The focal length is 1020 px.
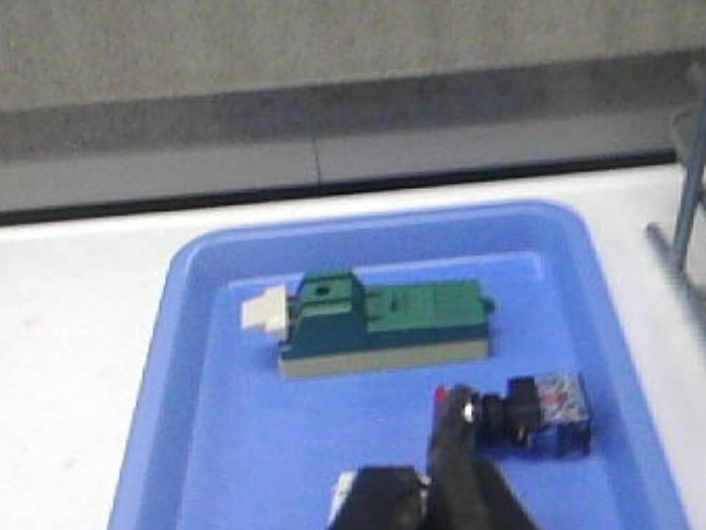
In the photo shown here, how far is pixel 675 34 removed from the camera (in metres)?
0.692

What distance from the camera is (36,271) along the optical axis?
0.712 metres

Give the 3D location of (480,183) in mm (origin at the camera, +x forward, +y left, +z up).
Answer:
(743, -93, 59)

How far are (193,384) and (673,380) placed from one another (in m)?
0.268

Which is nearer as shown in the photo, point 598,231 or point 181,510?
point 181,510

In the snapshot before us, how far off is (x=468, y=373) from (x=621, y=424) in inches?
4.03

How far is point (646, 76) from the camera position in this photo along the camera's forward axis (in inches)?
26.93

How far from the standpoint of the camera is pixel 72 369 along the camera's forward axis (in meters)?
0.624

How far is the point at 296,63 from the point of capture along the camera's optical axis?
2.354 feet

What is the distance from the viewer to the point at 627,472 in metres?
0.482

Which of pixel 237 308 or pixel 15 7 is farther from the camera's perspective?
pixel 15 7

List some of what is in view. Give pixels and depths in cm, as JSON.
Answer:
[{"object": "blue tray", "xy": [223, 468], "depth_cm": 54.0}, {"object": "button", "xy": [524, 417], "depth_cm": 50.2}]

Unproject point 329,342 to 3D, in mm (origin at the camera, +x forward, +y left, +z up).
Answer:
(570, 13, -43)

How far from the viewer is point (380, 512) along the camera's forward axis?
0.106m

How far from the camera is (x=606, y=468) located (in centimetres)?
50.3

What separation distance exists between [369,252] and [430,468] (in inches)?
21.19

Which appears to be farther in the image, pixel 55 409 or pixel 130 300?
pixel 130 300
